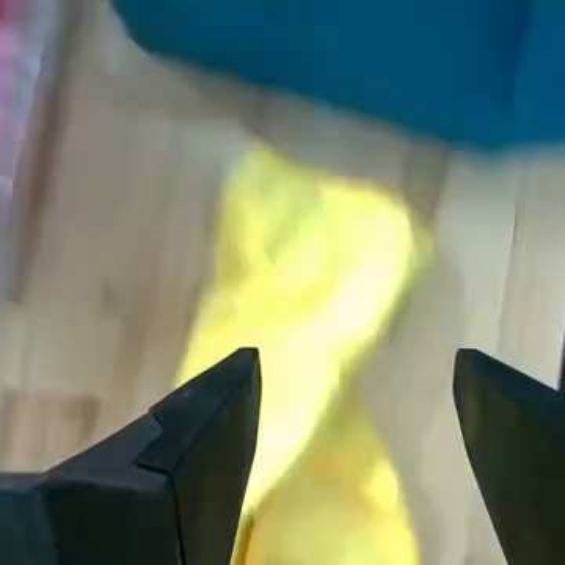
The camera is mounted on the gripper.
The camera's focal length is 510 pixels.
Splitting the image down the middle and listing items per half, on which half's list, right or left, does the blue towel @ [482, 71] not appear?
Left.
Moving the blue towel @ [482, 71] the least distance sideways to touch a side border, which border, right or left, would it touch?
Right.
